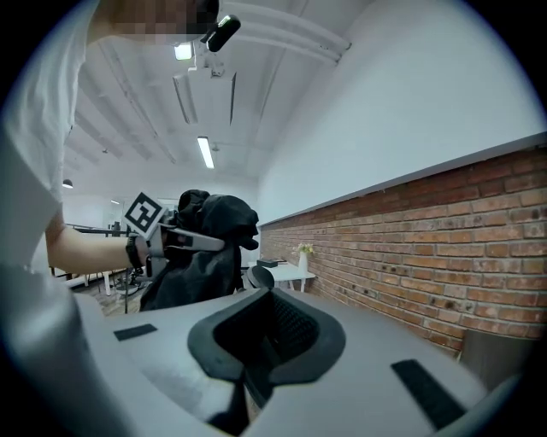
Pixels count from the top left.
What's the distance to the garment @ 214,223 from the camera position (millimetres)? It's 221 mm away.
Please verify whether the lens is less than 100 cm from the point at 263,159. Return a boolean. false
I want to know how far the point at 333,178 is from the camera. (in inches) Approximately 35.7 in.
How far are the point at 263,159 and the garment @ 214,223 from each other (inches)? 132.3 in
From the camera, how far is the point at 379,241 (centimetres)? About 63.7 cm.
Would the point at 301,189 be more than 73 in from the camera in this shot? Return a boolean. false
